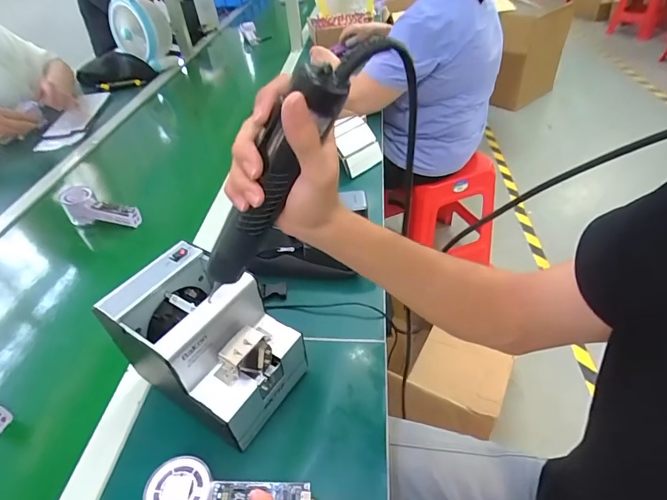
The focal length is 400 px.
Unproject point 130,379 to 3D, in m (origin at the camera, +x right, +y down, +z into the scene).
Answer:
(-0.267, 0.171, 0.521)

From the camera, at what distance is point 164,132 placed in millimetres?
1810

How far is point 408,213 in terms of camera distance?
5.804 feet

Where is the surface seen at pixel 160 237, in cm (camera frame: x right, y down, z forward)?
(-94.2, -7.0, 216.3)

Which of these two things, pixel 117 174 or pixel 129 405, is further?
pixel 117 174

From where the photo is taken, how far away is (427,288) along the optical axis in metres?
0.382

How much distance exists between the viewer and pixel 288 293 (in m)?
0.615

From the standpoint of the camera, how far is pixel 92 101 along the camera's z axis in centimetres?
136.5

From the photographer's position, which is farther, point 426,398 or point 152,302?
point 426,398

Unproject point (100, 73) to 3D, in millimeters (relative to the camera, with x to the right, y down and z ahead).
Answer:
(-903, -683, 1536)

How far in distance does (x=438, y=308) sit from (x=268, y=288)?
0.308 meters

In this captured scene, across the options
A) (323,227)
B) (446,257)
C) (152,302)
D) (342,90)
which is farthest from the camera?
(152,302)

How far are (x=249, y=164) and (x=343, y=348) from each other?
0.332m

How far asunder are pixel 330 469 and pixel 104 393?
919 millimetres

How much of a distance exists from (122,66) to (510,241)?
184.4 cm

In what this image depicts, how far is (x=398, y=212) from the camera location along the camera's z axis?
5.871ft

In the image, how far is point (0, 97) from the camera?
1.235 metres

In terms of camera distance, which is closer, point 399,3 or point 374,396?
point 374,396

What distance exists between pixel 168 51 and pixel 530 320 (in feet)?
6.024

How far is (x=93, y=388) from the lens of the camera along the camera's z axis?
1.066 m

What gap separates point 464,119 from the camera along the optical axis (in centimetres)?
116.3

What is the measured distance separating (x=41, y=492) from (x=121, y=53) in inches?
59.68

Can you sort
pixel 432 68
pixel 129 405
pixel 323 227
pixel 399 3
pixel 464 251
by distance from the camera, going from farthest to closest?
pixel 399 3, pixel 464 251, pixel 432 68, pixel 129 405, pixel 323 227
